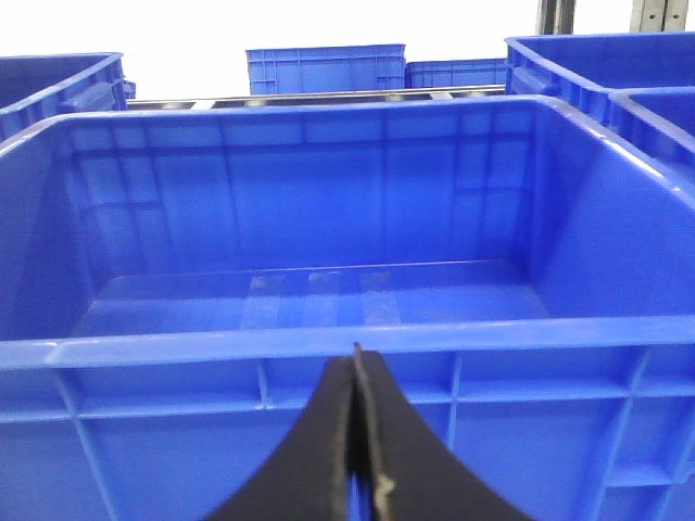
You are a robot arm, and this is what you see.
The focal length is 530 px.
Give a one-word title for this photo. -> Bins
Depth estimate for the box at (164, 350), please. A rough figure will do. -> About 17 cm.
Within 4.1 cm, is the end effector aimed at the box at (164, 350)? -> No.
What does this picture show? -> A large, empty blue plastic bin is seen up close, with dark gripper fingers at the bottom edge and more blue bins behind it against a white background.
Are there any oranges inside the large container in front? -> No, it looks empty.
